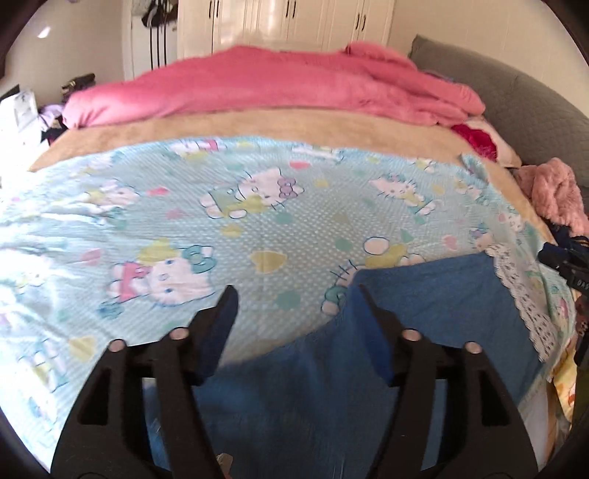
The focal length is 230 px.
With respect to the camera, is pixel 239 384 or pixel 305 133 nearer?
pixel 239 384

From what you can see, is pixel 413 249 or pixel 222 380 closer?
pixel 222 380

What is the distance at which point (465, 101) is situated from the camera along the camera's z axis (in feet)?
2.352

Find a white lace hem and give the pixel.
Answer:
(522, 294)

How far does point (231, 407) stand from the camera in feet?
0.378

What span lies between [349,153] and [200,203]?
0.279m

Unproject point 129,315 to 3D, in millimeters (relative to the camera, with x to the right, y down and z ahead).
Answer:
(-152, 75, 159)

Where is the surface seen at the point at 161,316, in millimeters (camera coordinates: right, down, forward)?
(-117, 72, 167)

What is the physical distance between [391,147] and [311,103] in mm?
284

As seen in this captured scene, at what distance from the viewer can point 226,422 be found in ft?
0.351

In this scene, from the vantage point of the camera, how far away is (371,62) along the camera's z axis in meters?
0.759

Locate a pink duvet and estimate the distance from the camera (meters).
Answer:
(276, 85), 0.542 meters

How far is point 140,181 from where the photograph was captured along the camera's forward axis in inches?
11.23

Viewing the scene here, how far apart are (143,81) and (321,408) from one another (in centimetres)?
82.2

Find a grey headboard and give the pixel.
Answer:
(515, 92)

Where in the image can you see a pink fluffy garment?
(555, 195)

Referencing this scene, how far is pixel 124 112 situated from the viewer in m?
0.442

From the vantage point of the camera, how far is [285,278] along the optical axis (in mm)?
212

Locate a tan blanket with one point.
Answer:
(257, 129)

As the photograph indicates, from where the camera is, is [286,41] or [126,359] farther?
[286,41]

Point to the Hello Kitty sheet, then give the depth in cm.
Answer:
(257, 220), 25.8 cm

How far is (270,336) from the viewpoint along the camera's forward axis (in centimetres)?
17.2

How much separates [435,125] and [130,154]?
3.642 feet
